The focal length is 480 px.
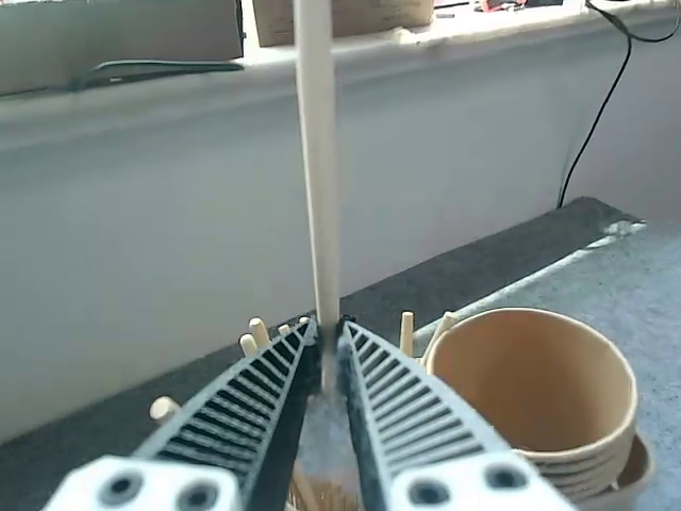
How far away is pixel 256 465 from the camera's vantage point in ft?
0.274

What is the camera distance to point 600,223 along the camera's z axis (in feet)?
2.047

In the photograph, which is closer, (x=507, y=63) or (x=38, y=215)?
(x=38, y=215)

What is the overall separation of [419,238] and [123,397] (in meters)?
0.351

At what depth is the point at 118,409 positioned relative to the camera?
0.435 m

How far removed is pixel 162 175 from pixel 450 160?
1.005 ft

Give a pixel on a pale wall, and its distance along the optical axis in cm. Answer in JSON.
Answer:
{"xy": [161, 213], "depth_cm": 40.1}

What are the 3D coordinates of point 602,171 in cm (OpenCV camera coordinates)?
(37.1, -12.0, 68.1)

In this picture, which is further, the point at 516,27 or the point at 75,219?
the point at 516,27

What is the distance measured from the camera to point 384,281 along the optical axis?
560mm

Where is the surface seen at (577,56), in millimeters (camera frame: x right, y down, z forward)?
(277, -234, 562)

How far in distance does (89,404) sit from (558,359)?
0.411m

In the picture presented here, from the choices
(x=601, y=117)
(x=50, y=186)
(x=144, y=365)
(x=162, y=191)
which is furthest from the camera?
(x=601, y=117)

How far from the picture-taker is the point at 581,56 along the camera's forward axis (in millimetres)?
566

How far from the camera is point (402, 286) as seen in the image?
548mm

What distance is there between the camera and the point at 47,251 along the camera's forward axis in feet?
1.212

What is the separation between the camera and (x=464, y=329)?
8.16 inches

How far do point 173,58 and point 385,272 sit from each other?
320 mm
